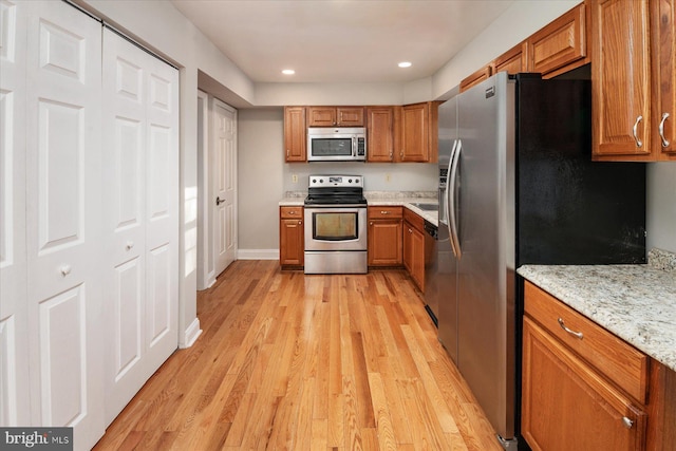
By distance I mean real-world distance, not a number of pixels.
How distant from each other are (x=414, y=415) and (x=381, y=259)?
132 inches

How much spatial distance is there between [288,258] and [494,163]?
391 cm

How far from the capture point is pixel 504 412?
6.53ft

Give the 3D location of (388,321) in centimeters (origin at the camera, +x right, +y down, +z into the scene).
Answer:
(43, 82, 375)

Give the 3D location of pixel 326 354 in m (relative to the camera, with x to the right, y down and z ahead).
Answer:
(-0.08, 0.89, 3.05)

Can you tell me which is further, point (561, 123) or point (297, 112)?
point (297, 112)

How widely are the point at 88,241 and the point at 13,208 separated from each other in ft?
1.46

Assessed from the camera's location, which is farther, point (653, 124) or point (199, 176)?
point (199, 176)

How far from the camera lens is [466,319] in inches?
99.1

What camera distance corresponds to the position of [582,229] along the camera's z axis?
6.40 ft

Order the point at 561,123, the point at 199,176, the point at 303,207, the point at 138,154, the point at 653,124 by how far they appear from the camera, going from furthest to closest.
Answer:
the point at 303,207, the point at 199,176, the point at 138,154, the point at 561,123, the point at 653,124

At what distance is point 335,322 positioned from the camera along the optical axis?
3.71 meters

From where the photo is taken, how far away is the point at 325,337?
3365mm

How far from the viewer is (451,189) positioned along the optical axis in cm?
255

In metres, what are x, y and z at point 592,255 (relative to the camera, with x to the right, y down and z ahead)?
(1.13, 0.13, 1.96)

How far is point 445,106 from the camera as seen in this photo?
294cm

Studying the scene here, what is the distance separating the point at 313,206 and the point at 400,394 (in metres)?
3.28

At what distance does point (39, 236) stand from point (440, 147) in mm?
2403

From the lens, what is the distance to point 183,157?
313 cm

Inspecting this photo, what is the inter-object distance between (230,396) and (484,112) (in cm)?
203

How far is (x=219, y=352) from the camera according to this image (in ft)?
10.1

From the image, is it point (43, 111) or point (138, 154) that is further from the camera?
point (138, 154)

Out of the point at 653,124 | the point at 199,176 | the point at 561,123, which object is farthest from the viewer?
the point at 199,176
